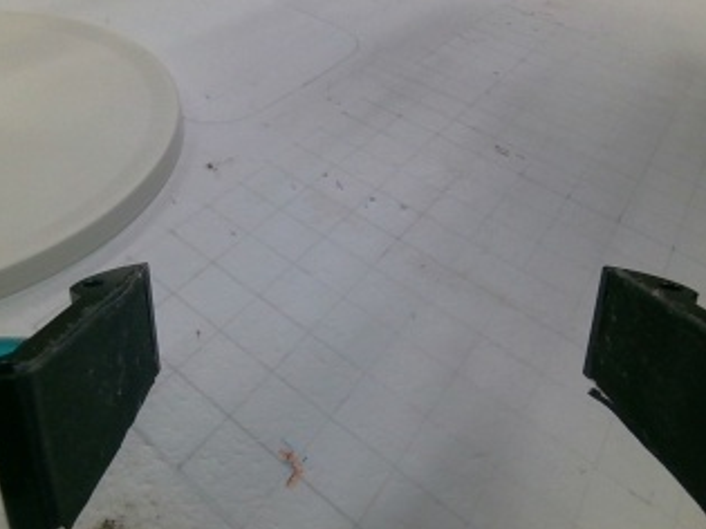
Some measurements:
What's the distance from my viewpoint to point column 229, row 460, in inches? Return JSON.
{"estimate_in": 5.4}
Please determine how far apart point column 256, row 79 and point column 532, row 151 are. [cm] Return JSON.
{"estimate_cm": 15.4}
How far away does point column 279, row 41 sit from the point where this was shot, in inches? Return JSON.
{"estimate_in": 11.9}
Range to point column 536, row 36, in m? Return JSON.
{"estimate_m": 0.352}
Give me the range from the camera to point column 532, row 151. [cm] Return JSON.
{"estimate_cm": 25.8}
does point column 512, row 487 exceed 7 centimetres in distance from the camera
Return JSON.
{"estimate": true}
